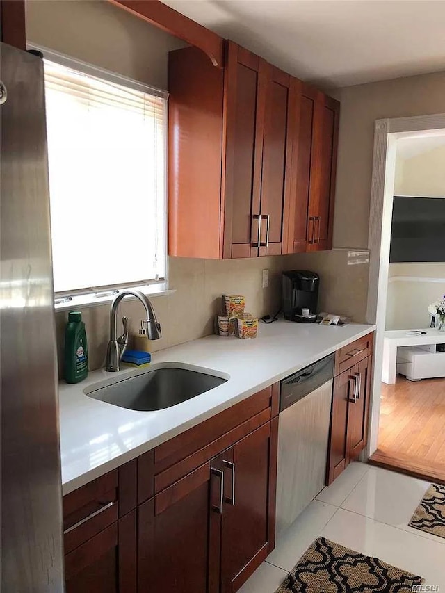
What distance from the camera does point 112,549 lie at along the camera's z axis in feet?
4.40

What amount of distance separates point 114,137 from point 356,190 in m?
1.71

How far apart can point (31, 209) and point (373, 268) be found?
106 inches

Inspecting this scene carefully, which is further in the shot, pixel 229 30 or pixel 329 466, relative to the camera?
pixel 329 466

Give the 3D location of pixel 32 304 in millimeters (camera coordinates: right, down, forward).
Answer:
(-305, 12, 792)

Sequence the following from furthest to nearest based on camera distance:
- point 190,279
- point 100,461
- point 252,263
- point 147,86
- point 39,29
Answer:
point 252,263, point 190,279, point 147,86, point 39,29, point 100,461

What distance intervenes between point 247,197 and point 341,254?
114cm

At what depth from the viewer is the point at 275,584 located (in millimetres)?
2109

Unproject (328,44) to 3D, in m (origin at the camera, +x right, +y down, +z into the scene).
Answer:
(0.52, -1.24, 2.43)

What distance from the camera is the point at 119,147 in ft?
6.95

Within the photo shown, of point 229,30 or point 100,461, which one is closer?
point 100,461

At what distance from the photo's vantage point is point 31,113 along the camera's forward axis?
0.77 metres

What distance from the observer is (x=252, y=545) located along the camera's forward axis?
2.03 metres

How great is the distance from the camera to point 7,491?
2.59ft

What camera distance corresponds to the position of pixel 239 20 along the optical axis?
2.14 metres

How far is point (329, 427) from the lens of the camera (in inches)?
106

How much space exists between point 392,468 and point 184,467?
2.05 m

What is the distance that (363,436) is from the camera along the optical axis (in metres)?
3.20

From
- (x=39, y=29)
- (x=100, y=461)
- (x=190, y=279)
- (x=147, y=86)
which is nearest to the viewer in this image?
(x=100, y=461)

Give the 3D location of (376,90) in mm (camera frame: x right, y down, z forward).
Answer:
(949, -1269, 3045)

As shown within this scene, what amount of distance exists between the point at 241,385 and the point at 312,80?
208 cm

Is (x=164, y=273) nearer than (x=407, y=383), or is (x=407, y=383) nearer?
(x=164, y=273)

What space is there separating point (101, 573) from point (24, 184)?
107 cm
